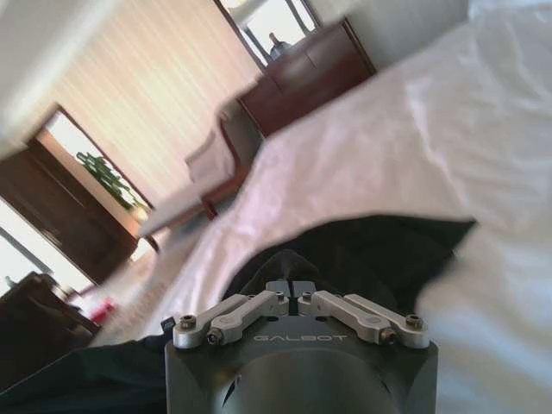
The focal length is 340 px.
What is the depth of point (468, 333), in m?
0.325
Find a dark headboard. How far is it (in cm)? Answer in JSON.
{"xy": [326, 64], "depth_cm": 283.1}
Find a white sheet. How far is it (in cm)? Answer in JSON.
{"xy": [445, 137], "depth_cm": 64.1}
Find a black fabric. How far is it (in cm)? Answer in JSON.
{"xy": [380, 258], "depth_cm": 47.8}
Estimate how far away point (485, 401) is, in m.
0.272
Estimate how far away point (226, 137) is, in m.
3.083
